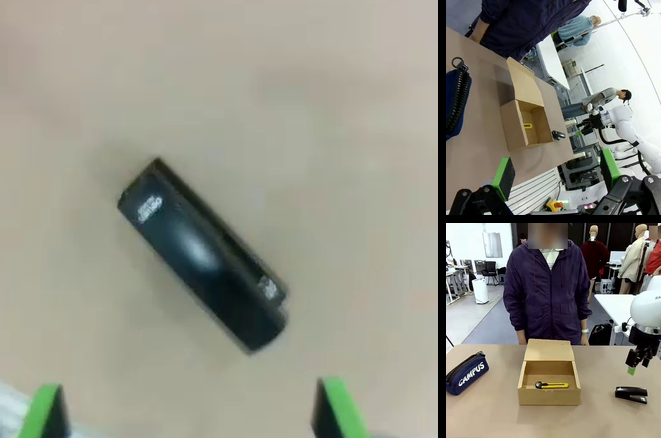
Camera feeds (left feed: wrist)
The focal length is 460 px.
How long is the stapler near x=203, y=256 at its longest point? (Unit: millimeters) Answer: I'd guess 115 mm.
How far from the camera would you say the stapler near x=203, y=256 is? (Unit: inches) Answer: 9.5 in, roughly.
